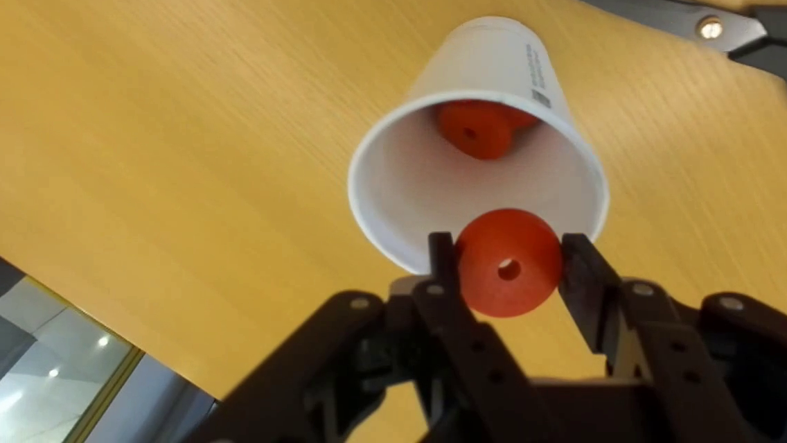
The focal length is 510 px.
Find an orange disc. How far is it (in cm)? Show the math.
Location: (506, 244)
Opposite edges: (504, 209), (516, 315)
Size in pixels = √((516 − 504)² + (315 − 209)²) = 107 px
Real size ≈ 3.4 cm
Distance = focal length × real size / size in pixels = 510 × 3.4 / 107 = 16.2 cm
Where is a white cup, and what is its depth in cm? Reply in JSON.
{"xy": [422, 187], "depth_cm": 22.4}
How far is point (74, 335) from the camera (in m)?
2.563
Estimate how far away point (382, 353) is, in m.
0.116
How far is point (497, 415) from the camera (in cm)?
7.7
